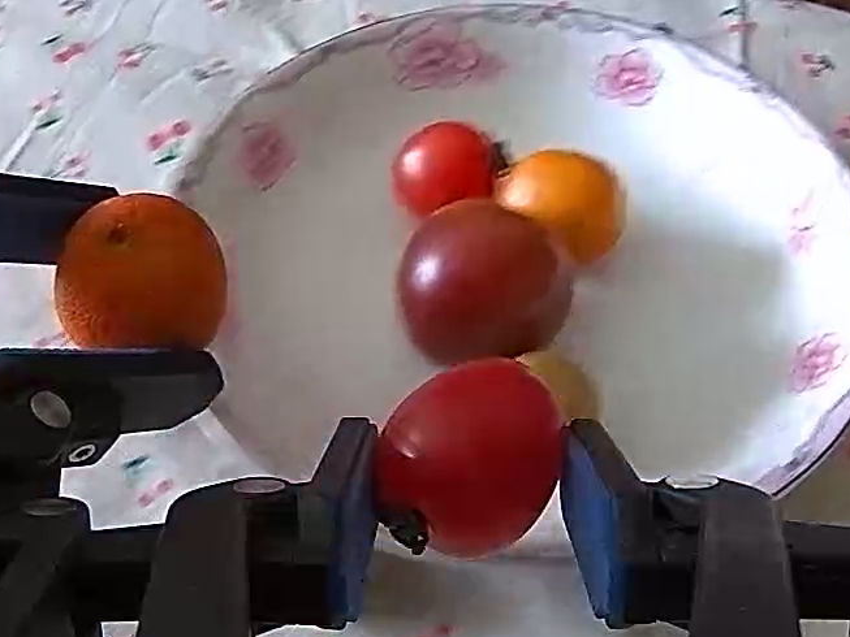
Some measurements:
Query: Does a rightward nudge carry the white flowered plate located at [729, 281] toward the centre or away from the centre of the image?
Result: away from the centre
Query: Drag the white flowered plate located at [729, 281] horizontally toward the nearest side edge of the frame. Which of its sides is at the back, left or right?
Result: left
